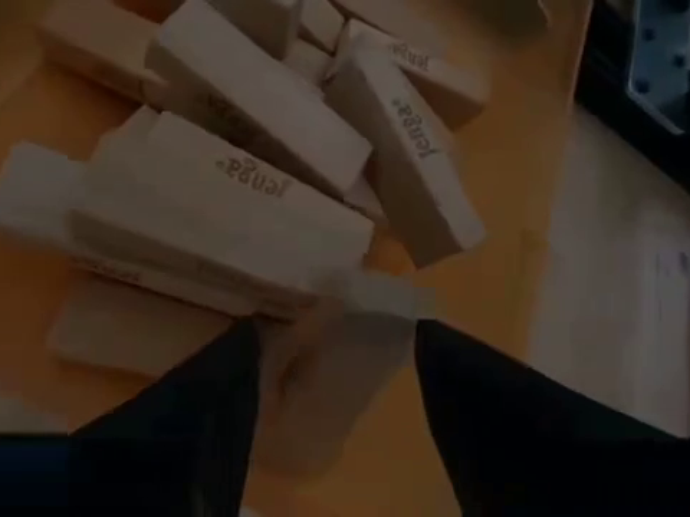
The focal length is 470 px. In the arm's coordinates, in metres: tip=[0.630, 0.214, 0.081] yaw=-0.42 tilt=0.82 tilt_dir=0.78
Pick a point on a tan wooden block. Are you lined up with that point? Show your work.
Tan wooden block: at (94, 36)
Spot straight below the gripper: (325, 352)
Error right in the image: about -0.072 m
Error up in the image: about 0.106 m
Image right, in the arm's axes = (cos(yaw), sin(yaw)) = (cos(-0.42), sin(-0.42)) = (0.913, -0.408)
Image up, in the arm's axes = (-sin(yaw), cos(yaw)) = (0.408, 0.913)
Move = error right * image right + error up * image up = -0.072 * (0.913, -0.408) + 0.106 * (0.408, 0.913) = (-0.022, 0.126) m
Goal = tip + move = (0.630, 0.214) + (-0.022, 0.126) = (0.608, 0.340) m
Distance to move = sqrt((-0.022)^2 + 0.126^2) = 0.128 m
Lined up (within 0.02 m)? 0.128 >= 0.02, so no
